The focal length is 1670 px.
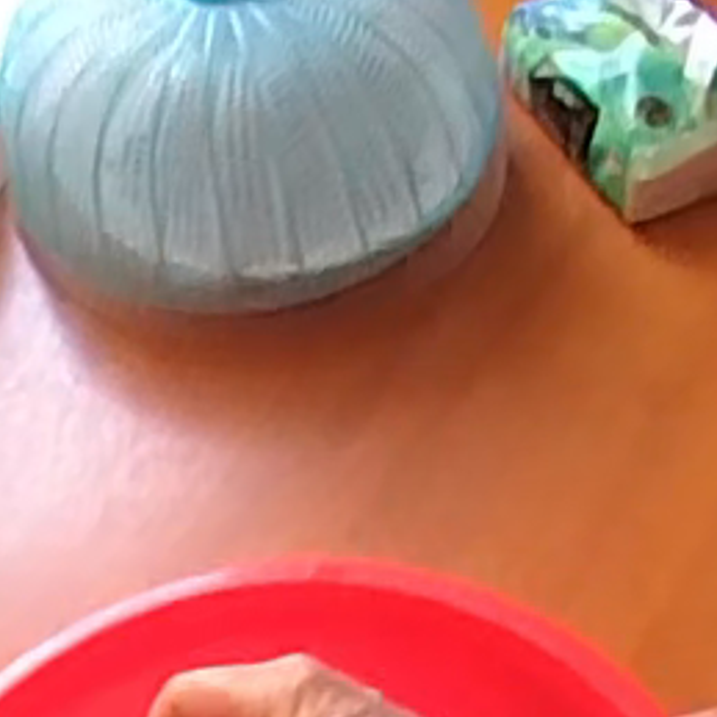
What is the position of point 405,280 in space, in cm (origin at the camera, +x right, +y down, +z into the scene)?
(2.2, -3.6, 77.7)

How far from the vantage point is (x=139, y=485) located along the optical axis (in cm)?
74.4

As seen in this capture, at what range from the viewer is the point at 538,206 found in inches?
32.55

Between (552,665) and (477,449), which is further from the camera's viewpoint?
(477,449)

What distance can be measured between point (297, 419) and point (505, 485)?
0.097 meters

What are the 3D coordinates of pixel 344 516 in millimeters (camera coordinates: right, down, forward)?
(-5, 68, 734)

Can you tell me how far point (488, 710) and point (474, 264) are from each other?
258mm

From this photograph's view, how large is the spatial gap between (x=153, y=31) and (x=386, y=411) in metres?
0.200

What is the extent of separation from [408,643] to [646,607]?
17.1cm

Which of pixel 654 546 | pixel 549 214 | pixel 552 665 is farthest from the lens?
pixel 549 214

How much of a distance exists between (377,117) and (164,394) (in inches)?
6.26

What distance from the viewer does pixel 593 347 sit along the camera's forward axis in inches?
30.35

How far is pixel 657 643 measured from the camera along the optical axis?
2.352 feet

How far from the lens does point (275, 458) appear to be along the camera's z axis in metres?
0.745

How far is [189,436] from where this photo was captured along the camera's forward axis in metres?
0.753

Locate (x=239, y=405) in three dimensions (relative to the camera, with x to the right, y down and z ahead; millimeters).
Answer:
(-52, 21, 757)

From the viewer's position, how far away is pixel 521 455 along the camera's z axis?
29.14 inches

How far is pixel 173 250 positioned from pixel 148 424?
0.080m

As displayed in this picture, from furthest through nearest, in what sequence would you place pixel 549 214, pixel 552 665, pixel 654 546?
pixel 549 214 → pixel 654 546 → pixel 552 665

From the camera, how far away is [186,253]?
770 mm

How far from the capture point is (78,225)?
2.536ft

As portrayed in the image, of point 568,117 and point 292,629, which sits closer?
point 292,629

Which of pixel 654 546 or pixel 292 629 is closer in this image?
pixel 292 629
